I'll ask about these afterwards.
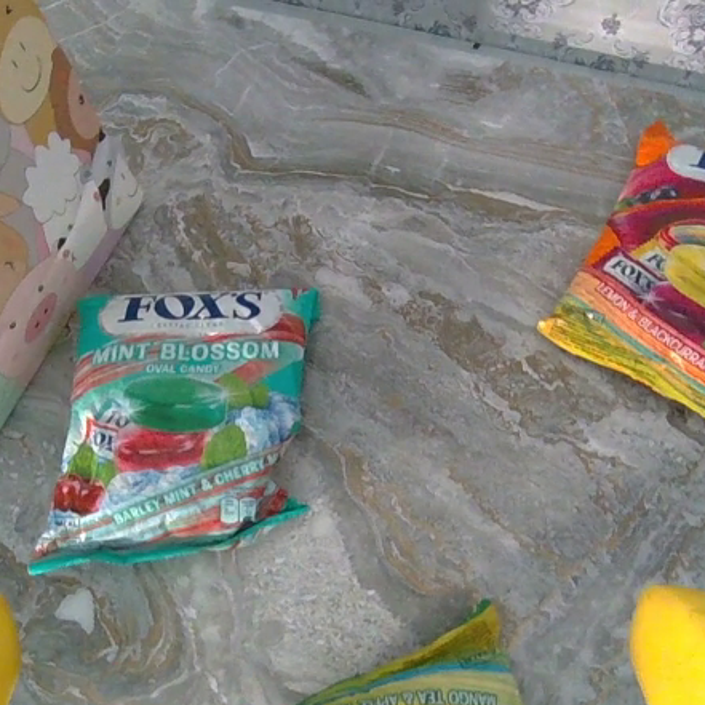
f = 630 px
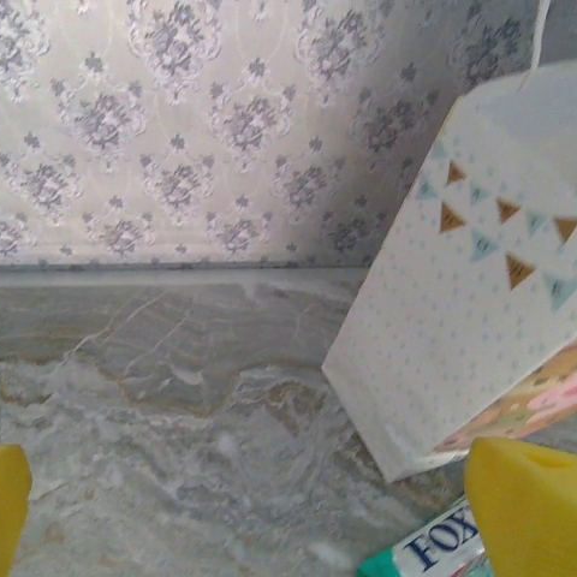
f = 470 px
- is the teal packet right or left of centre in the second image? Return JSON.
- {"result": "right"}
